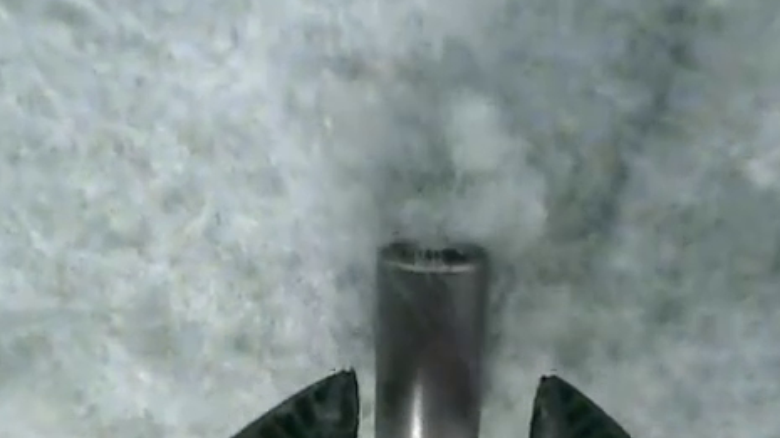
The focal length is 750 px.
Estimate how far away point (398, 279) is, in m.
0.120
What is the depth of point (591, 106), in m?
0.121
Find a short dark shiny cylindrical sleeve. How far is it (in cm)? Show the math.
Position in the image: (431, 346)
Opposite edges: (377, 353), (484, 358)
Apparent size = √((484 − 377)² + (358 − 353)²) = 107 px
Real size ≈ 1.8 cm
Distance = focal length × real size ÷ apparent size = 750 × 1.8 ÷ 107 = 12.6 cm
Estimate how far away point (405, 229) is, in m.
0.128
